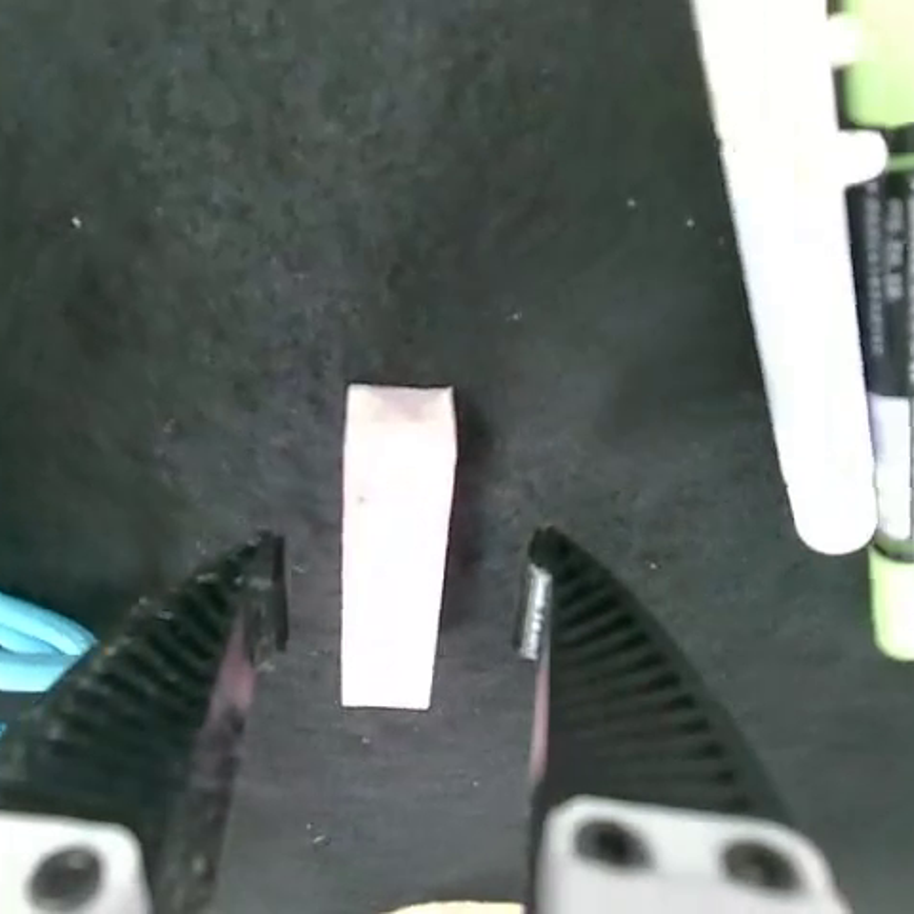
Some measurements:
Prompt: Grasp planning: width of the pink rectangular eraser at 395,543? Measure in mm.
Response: Probably around 16 millimeters.

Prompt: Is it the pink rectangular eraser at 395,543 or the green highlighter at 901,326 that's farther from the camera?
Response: That would be the pink rectangular eraser.

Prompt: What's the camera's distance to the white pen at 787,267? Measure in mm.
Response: Its depth is about 108 millimeters.

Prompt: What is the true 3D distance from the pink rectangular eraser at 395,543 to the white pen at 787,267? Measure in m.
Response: About 0.066 meters, straight-line.

